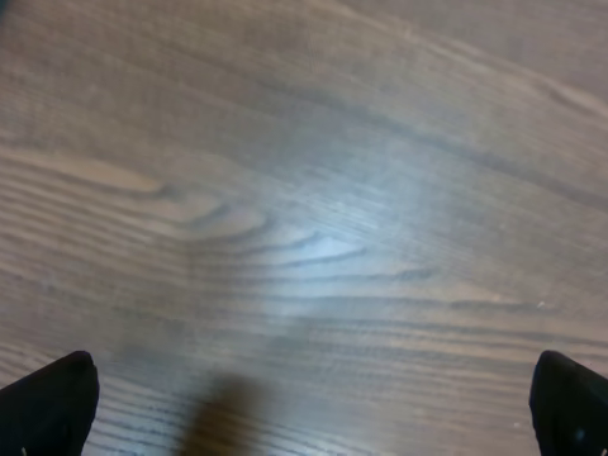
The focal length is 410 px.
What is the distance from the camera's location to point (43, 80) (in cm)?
25.6

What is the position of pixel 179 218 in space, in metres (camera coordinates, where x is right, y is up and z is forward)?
(-0.078, 0.006, 0.258)

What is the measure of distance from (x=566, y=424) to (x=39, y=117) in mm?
297

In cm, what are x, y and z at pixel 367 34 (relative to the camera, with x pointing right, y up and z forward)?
(4.5, 13.5, 28.6)

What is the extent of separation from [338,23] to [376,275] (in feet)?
0.574

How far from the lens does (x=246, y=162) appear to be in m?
0.267

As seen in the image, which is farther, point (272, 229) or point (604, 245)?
point (604, 245)

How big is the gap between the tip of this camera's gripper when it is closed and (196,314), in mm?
174

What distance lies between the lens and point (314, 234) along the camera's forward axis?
0.267 meters

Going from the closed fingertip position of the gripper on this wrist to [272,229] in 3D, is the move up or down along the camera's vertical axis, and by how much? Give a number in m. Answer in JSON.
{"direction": "up", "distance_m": 0.033}

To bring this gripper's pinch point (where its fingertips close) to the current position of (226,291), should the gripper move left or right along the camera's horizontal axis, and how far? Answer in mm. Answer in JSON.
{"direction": "left", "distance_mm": 49}

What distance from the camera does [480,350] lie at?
274mm

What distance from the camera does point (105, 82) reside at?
10.26 inches

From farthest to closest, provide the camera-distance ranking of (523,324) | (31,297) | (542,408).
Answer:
1. (523,324)
2. (31,297)
3. (542,408)

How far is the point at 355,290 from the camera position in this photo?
268 mm

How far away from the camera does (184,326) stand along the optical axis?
0.829 feet

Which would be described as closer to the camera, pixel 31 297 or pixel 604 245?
pixel 31 297

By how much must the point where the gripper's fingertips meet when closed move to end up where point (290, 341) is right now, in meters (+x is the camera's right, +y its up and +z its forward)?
(-0.008, -0.038, 0.165)

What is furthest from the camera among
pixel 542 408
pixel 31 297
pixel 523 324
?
pixel 523 324

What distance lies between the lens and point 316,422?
0.257 m

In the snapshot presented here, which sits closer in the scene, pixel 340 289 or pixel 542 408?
pixel 542 408

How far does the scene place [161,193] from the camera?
25.9cm

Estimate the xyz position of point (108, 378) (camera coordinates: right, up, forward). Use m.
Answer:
(-0.117, -0.090, 0.245)

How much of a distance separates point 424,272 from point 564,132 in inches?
5.93

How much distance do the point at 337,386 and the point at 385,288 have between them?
0.070 m

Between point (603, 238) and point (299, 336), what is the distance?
230mm

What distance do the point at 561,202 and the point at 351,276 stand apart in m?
0.164
